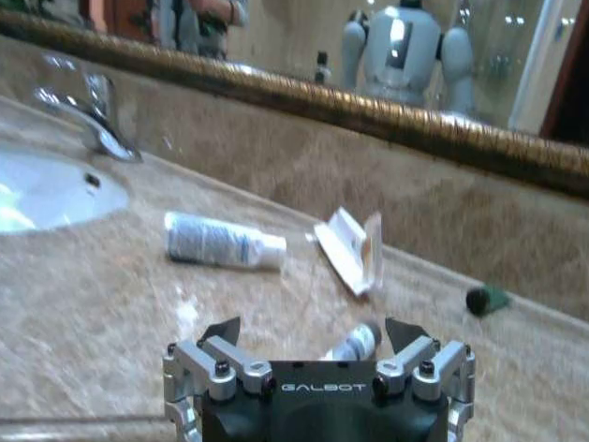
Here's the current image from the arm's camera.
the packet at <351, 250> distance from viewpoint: 405 mm.
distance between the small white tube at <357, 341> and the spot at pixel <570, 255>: 388 mm.
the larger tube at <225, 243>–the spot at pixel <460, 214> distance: 365 mm.
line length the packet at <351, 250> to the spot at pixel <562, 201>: 309 mm.
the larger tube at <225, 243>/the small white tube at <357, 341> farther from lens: The larger tube.
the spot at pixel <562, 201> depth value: 427 mm.
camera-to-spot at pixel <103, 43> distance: 689 mm.
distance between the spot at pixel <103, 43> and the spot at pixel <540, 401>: 885 mm.
